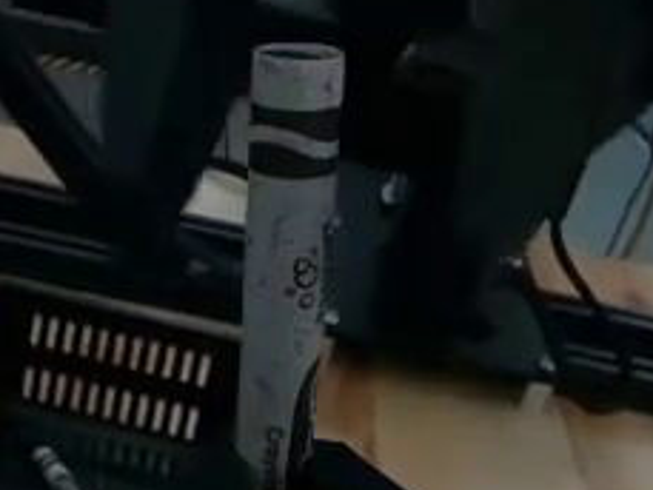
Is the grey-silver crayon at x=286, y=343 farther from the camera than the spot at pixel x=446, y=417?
No.
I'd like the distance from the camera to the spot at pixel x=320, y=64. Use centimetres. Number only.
8.6
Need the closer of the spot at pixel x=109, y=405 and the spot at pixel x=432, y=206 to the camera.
spot at pixel x=109, y=405
